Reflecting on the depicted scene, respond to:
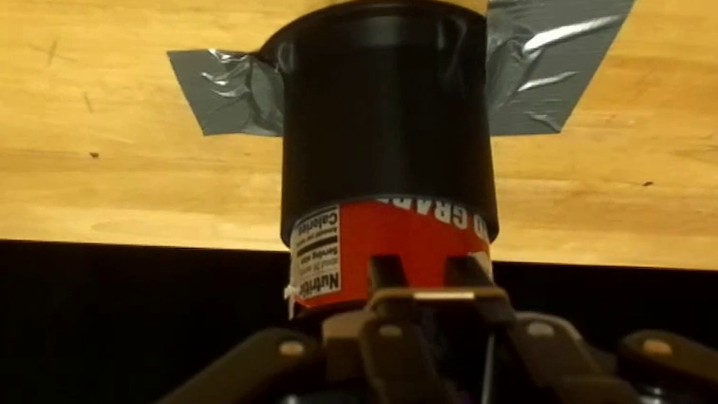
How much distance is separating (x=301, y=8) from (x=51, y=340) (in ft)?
1.716

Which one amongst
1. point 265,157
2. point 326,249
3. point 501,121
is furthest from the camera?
point 265,157

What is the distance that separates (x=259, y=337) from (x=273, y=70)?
0.554 feet

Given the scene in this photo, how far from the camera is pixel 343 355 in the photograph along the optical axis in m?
0.125

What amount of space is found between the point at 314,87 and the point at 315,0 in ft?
0.098

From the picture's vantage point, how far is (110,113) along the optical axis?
0.308 meters

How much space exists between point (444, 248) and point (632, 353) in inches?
4.03

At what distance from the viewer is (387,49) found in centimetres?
24.6

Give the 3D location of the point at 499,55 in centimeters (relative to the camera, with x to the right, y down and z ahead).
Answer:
(5.3, -5.6, 27.4)

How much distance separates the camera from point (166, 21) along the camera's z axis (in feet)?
0.806

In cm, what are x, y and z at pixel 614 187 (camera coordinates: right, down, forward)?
(14.2, -0.8, 40.5)

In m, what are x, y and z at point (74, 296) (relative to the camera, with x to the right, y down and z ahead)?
(-0.276, 0.091, 0.656)

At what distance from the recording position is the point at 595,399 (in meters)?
0.103

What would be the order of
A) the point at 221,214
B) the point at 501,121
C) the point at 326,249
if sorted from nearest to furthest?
the point at 326,249
the point at 501,121
the point at 221,214

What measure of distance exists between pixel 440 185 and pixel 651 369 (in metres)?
0.119

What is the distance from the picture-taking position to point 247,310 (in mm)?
663

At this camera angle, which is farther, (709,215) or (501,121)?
(709,215)

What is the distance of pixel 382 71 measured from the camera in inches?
9.59

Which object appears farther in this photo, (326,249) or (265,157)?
(265,157)

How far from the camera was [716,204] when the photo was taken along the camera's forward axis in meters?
0.432

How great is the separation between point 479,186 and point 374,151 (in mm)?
39

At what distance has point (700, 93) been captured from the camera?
0.310 metres

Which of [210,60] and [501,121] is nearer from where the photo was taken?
[210,60]
